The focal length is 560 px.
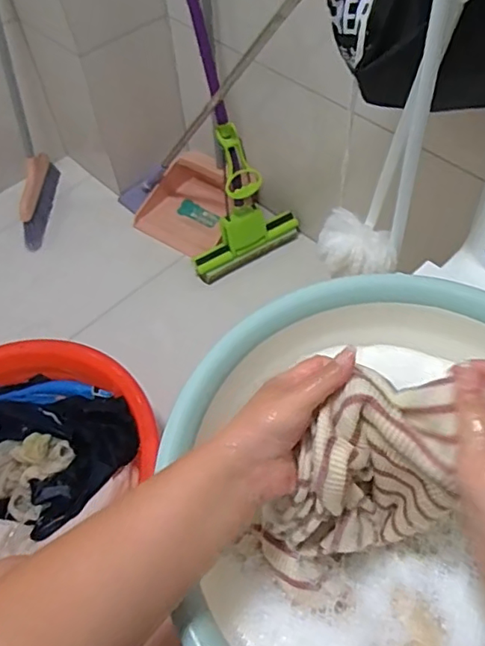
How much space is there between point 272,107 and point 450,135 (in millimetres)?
538

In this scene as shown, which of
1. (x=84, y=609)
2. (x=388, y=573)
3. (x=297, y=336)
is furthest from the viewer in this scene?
(x=297, y=336)

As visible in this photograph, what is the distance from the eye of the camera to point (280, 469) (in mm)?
395

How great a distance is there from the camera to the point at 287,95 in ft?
4.261

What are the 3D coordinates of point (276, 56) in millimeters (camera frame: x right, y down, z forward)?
(77, -612, 1242)

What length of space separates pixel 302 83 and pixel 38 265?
0.788m

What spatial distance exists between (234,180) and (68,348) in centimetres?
48.1

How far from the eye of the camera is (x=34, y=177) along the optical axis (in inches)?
55.28

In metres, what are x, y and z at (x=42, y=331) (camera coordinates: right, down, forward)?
(-0.488, 0.019, 1.376)

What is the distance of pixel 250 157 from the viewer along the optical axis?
1.377m

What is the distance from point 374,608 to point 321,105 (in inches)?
44.78

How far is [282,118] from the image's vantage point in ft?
4.367

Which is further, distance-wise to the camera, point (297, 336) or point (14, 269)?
point (14, 269)

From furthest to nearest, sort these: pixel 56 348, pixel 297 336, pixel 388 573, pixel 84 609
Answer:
pixel 56 348, pixel 297 336, pixel 388 573, pixel 84 609

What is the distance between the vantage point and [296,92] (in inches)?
50.96

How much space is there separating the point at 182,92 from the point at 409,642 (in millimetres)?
1330

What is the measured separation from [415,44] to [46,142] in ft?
4.033

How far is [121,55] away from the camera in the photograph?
128.4 centimetres

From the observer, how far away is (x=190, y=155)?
5.137ft

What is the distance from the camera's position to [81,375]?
1.030 metres

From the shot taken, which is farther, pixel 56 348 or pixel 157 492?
pixel 56 348

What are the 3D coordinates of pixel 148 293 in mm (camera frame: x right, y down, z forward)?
(-222, -72, 1320)

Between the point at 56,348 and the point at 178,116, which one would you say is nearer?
the point at 56,348
